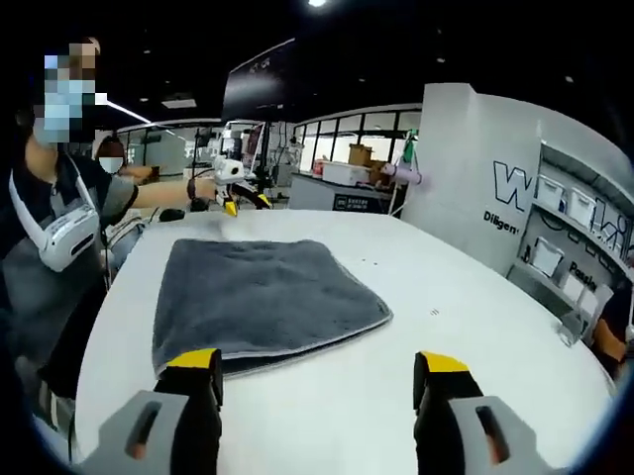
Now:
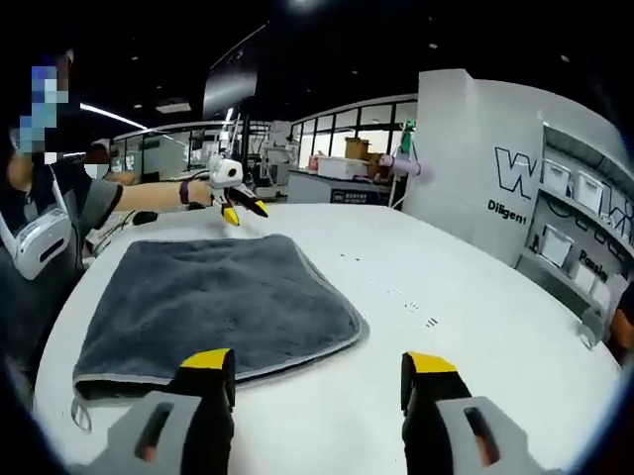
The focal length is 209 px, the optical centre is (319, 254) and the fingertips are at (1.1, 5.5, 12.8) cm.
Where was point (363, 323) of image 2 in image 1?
[390, 310]
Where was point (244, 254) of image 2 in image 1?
[288, 256]
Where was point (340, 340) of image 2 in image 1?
[371, 322]
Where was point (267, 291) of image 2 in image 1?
[317, 286]
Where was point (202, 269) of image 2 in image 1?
[256, 267]
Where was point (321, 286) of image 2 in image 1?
[354, 282]
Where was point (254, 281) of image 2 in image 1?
[304, 278]
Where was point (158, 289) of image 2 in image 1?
[216, 284]
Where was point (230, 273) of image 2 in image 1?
[285, 272]
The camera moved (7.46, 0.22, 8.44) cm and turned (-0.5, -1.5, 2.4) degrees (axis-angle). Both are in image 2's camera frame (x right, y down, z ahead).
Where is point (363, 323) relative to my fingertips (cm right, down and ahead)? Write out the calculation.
Match in image 1: (390, 310)
Lens distortion: too large to triangulate
Depth by eye ≈ 23.4 cm
Right of the camera ≈ 5.2 cm
Down from the camera ≈ 8.2 cm
Offset = (right, down, depth) − fingertips = (5.2, 8.2, 23.4) − (1.1, 5.5, 12.8) = (4.1, 2.7, 10.6) cm
If I closed now, would that point be between the fingertips? no
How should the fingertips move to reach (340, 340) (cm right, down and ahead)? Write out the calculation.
Match in image 1: (371, 322)
Lens distortion: too large to triangulate
Depth by eye ≈ 20.8 cm
Right of the camera ≈ 2.2 cm
Down from the camera ≈ 9.2 cm
Offset = (right, down, depth) − fingertips = (2.2, 9.2, 20.8) − (1.1, 5.5, 12.8) = (1.1, 3.7, 8.0) cm
If I closed now, would that point be between the fingertips? no
